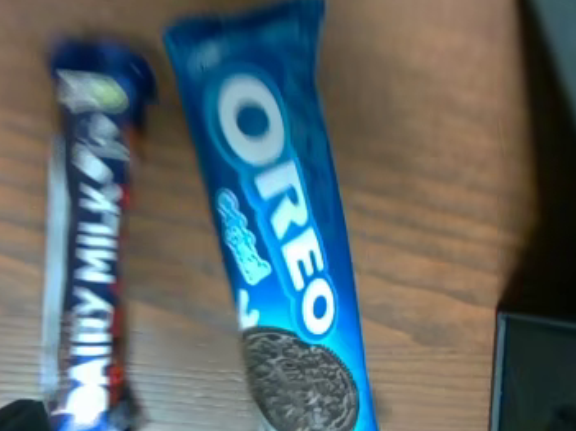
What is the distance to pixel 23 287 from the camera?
189 mm

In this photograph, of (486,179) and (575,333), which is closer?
(575,333)

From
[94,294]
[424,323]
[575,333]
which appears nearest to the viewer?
[94,294]

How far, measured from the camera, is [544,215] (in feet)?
0.791

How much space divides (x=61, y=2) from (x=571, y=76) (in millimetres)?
194

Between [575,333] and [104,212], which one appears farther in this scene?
[575,333]

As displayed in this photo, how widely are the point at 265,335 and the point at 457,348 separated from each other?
0.327 feet

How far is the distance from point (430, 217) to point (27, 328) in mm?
164

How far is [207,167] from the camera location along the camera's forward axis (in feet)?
0.594

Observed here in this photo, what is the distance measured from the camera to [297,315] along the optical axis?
170mm

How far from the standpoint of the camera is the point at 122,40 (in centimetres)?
20.2

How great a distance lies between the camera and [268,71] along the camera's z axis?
0.174 m

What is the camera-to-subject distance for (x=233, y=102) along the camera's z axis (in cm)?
17.4

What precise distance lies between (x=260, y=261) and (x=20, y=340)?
93mm

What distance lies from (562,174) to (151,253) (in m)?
0.186

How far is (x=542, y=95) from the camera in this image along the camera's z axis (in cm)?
24.4

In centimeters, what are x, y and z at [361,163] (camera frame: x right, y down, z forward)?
(3.0, -2.1, 22.2)

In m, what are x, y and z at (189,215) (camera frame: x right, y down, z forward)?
(-0.038, 0.000, 0.204)

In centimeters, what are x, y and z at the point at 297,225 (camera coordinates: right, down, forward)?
(0.3, 0.3, 17.2)

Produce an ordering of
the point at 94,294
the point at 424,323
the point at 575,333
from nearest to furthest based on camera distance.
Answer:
1. the point at 94,294
2. the point at 575,333
3. the point at 424,323

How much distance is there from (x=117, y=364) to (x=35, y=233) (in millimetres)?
57

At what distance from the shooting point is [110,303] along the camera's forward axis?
169mm
